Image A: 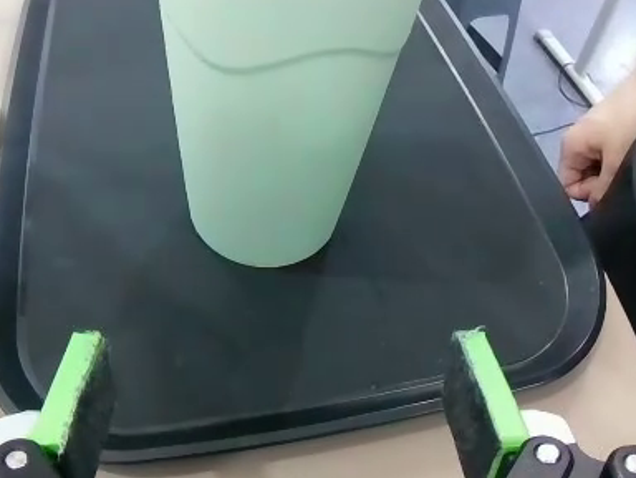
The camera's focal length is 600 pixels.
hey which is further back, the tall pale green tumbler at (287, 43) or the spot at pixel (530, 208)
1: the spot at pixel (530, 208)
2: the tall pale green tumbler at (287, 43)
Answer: 1
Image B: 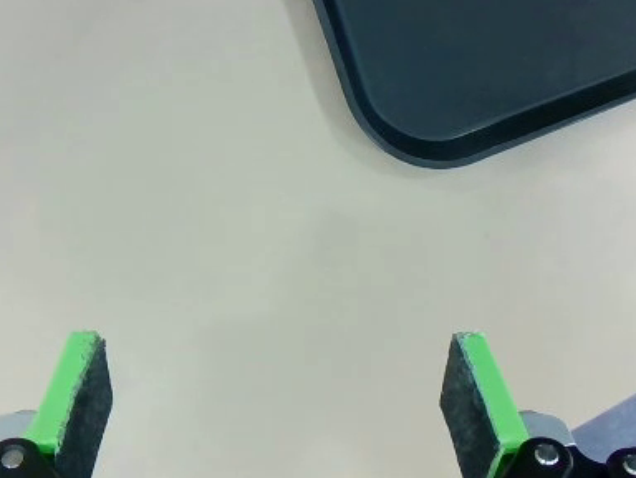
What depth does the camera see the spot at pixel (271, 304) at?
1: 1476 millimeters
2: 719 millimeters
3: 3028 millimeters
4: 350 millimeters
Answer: 4
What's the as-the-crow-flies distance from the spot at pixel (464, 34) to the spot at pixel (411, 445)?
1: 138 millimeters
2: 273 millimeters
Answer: 2
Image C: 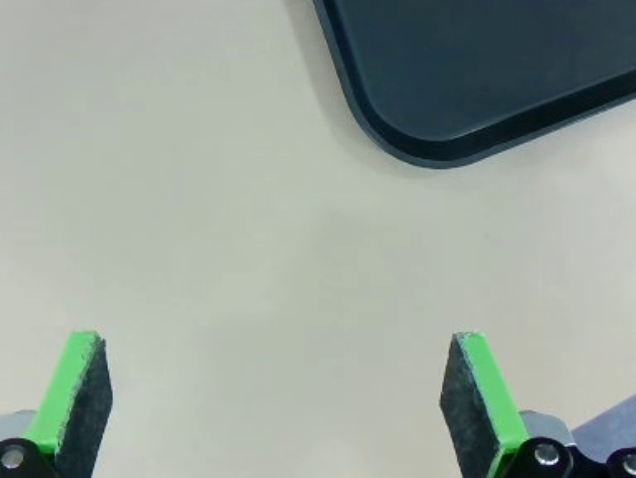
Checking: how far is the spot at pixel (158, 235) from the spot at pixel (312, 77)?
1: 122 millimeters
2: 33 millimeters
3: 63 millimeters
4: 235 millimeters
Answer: 1
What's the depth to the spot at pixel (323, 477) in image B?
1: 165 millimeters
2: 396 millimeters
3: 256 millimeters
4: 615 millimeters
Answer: 2
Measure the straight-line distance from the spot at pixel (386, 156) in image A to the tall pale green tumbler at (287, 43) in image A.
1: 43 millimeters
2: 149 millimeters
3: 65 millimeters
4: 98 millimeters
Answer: 2
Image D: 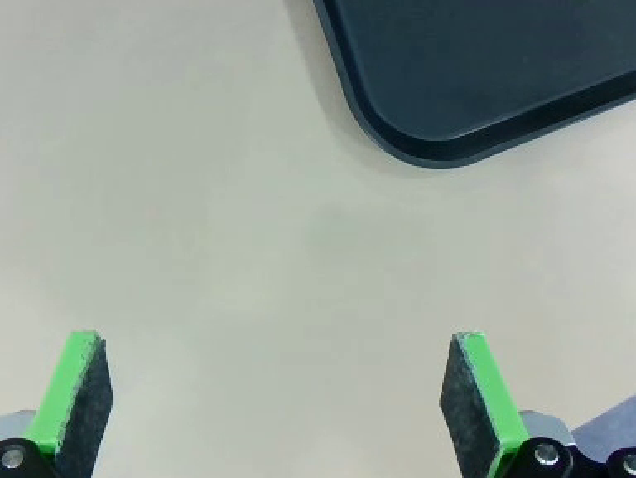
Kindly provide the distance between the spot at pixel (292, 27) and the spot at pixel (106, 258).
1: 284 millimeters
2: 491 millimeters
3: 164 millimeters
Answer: 3
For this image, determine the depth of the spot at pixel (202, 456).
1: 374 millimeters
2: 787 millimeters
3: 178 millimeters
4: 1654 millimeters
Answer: 1
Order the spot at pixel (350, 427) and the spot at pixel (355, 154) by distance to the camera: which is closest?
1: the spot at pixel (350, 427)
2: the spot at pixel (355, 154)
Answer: 2
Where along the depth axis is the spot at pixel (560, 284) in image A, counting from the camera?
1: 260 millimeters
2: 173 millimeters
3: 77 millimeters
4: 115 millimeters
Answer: 1
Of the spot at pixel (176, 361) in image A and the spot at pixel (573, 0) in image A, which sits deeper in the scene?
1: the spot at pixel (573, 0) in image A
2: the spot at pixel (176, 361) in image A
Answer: 1
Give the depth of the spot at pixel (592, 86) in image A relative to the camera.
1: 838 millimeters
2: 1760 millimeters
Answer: 2
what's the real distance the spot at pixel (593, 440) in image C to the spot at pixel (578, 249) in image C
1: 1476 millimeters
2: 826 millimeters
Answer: 1
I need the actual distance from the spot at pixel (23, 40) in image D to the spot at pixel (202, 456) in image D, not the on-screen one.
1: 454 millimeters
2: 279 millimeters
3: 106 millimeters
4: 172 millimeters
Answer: 2
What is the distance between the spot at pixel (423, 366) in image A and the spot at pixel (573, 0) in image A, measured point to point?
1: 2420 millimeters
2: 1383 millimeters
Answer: 1
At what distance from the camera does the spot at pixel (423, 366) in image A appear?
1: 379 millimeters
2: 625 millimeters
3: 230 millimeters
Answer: 3
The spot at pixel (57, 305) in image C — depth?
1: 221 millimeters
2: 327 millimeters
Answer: 2
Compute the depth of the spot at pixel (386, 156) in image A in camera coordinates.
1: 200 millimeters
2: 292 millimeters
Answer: 2
